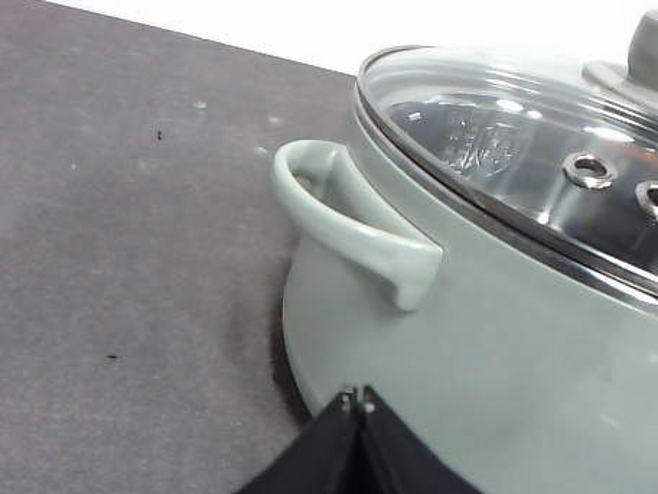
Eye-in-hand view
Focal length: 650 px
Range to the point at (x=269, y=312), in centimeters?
Roughly 35.5 centimeters
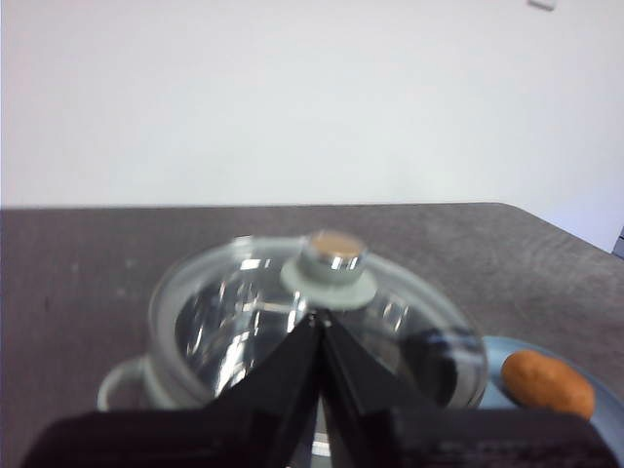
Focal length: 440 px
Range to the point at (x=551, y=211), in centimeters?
Roughly 121.8 centimeters
